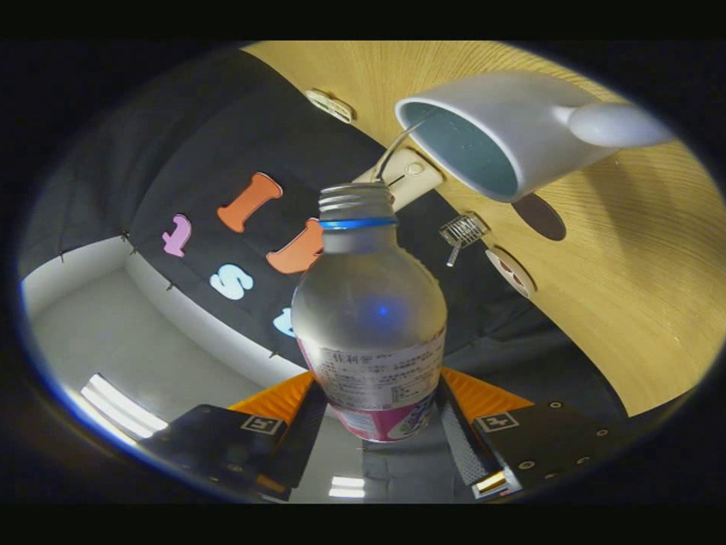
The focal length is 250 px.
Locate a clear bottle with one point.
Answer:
[370, 303]

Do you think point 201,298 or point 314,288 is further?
point 201,298

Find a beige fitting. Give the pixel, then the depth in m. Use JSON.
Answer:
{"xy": [409, 175], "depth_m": 0.423}

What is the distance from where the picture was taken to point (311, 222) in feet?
2.489

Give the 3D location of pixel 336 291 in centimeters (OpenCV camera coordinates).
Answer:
(-0.9, 0.8, 8.6)

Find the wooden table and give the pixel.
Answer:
(637,303)

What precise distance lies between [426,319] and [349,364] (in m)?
0.035

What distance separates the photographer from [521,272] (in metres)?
0.521

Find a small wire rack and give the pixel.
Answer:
(463, 229)

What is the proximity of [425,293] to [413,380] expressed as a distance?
0.141 ft

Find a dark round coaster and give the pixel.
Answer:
[541,216]

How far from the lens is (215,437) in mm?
56

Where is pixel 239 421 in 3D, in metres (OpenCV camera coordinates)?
(-0.048, 0.064, 0.070)

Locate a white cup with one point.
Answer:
(510, 129)

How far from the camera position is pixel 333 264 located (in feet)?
0.299

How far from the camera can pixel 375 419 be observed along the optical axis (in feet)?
0.334

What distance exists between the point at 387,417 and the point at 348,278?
0.080m

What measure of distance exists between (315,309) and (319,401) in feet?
0.237

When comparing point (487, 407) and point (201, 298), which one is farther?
point (201, 298)

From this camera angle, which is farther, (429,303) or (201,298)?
(201,298)

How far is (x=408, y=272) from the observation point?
91 millimetres

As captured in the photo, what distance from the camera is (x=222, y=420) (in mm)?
68

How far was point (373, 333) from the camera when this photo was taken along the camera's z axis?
0.082 meters
